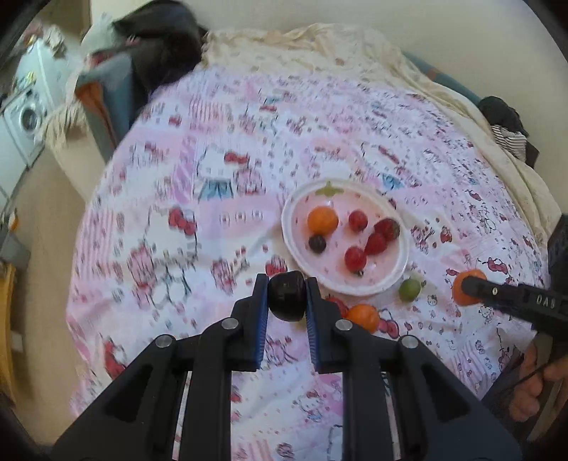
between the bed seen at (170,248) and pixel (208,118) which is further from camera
pixel (208,118)

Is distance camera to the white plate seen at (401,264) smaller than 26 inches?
yes

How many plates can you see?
I can see one plate.

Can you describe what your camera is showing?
My dark gripper is holding a dark round object over a pink-and-white patterned cloth, where a white plate and several colourful fruit-like items lie, with another gripper at the right.

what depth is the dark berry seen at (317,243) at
around 11.5 inches

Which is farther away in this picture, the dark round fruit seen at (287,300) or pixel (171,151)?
pixel (171,151)

